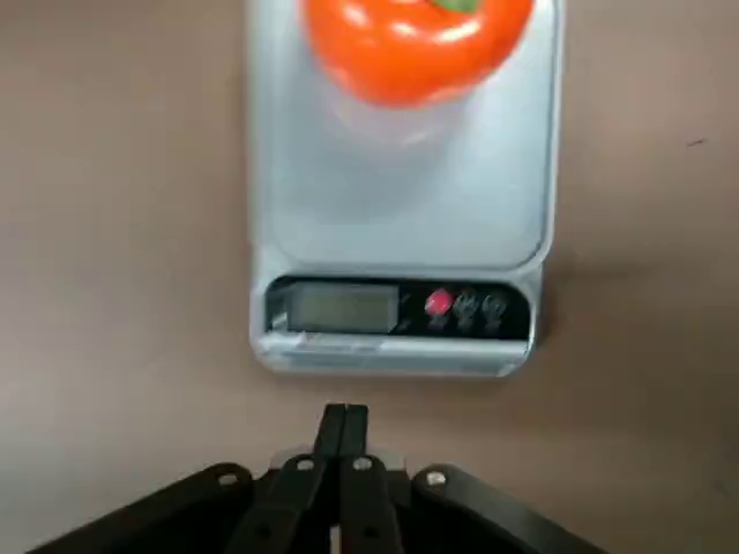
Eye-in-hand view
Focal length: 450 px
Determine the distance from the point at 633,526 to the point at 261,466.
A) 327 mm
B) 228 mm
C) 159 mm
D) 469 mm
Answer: B
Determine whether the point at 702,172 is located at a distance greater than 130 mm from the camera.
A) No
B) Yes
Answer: B
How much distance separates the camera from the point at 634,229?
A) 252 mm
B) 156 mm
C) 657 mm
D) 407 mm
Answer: A
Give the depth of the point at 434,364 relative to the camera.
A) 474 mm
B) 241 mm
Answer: B
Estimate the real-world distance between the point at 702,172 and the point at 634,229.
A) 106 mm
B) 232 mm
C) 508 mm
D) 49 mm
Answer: D
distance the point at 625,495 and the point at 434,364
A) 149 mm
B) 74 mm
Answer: A
